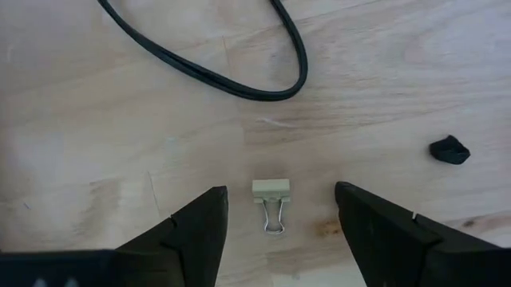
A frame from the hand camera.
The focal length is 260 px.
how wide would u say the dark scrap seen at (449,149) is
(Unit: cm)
That'd be about 1.3cm.

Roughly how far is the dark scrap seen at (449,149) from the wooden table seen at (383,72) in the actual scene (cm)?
They're about 4.0cm apart.

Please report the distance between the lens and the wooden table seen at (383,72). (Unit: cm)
Its depth is about 10.2cm.

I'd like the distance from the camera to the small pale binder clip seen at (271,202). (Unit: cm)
Somewhere near 11.5cm.

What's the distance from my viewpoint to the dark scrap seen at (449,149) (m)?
Around 0.101m.

